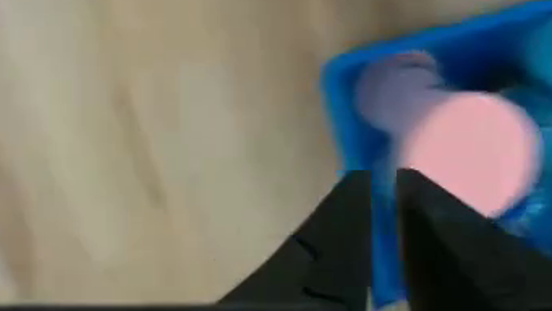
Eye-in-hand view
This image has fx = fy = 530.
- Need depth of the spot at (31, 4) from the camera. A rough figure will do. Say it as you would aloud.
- twenty-four centimetres
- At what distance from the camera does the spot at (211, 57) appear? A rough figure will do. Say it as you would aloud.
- twenty-six centimetres
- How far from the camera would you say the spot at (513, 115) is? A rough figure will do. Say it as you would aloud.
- seventeen centimetres
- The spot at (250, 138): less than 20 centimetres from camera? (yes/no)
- no
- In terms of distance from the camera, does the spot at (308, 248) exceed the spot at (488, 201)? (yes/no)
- no
